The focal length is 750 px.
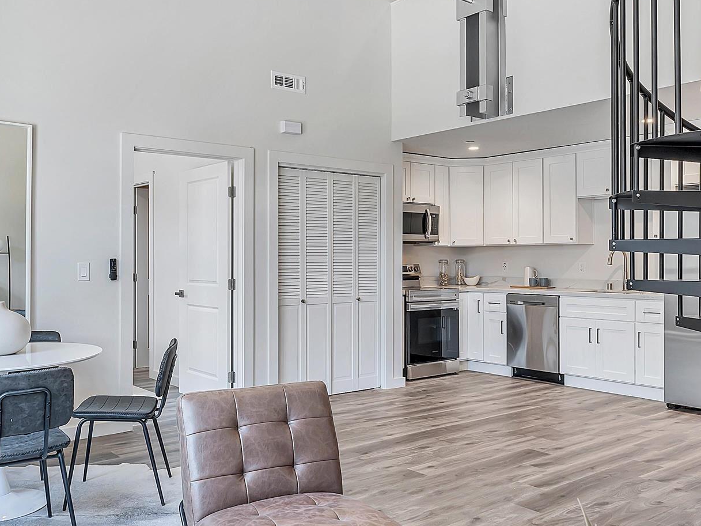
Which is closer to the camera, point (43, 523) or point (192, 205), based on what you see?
point (43, 523)

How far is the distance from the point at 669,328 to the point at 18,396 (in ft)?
15.8

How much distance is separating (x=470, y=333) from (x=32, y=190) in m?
4.51

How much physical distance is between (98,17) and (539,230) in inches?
175

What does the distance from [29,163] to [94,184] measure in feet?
1.48

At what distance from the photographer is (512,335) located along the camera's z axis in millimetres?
7251

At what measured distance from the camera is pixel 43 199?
16.0ft

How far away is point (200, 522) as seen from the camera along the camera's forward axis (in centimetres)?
230

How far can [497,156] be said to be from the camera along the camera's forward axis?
7.78 metres

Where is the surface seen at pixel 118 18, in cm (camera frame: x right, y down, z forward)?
(-165, -173, 522)

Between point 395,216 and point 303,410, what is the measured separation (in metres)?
4.55

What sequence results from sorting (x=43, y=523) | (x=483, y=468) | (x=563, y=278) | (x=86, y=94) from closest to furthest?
(x=43, y=523) → (x=483, y=468) → (x=86, y=94) → (x=563, y=278)

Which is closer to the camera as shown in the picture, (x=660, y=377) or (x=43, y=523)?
(x=43, y=523)

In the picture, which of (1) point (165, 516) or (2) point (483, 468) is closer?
(1) point (165, 516)

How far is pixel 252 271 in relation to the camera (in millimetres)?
5971

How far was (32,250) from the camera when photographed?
4809 mm

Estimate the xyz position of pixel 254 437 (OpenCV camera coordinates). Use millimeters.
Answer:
(-314, 565, 2440)

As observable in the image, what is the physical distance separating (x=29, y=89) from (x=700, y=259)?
186 inches

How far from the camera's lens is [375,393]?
657cm

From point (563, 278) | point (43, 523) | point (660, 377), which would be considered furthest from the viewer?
point (563, 278)

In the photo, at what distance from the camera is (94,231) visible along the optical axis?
508 cm

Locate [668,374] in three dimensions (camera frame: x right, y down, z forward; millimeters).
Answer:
(2491, 873, 5964)

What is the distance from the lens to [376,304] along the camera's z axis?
6842mm
